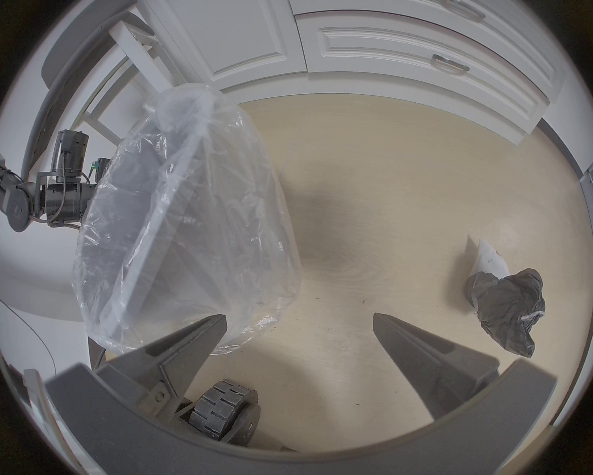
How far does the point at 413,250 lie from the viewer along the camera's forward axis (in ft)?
0.79

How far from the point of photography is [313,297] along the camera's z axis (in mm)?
257

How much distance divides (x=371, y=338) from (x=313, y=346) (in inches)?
3.67

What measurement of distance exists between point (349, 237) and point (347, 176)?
5.14 inches

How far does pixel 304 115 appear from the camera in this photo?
15.60 inches

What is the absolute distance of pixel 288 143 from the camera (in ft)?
1.23

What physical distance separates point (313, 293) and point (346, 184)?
0.708 ft

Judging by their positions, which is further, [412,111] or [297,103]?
[297,103]

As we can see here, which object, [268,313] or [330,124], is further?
[330,124]

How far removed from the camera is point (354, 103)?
14.80 inches

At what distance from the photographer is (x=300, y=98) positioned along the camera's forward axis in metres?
0.43

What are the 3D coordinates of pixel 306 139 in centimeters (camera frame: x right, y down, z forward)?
(2.5, -24.7, 36.5)

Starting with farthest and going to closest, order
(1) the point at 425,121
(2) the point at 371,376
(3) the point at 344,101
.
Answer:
(3) the point at 344,101
(1) the point at 425,121
(2) the point at 371,376

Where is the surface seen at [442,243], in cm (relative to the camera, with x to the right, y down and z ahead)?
(26.3, 1.1, 22.8)

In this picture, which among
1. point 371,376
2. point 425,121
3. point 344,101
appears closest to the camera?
point 371,376

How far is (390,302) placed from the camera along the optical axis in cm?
22.6

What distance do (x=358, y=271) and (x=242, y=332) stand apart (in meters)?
0.24

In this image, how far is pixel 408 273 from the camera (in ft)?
0.76

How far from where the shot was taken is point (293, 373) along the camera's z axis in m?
0.22

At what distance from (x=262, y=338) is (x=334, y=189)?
31.2 cm

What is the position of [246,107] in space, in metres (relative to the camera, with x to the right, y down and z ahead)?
(-0.190, -0.491, 0.488)

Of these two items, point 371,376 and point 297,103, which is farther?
point 297,103

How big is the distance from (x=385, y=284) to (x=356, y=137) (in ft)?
1.09
